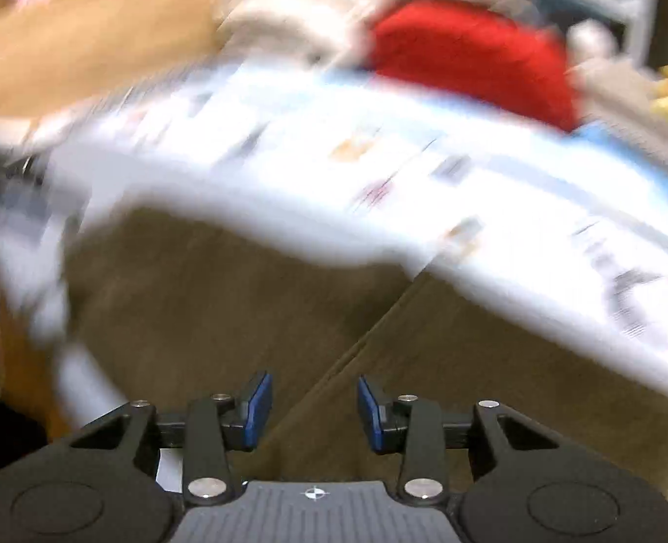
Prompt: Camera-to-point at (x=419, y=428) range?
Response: 7.9 cm

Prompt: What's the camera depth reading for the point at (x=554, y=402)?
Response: 24.6 cm

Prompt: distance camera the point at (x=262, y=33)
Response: 99.6 cm

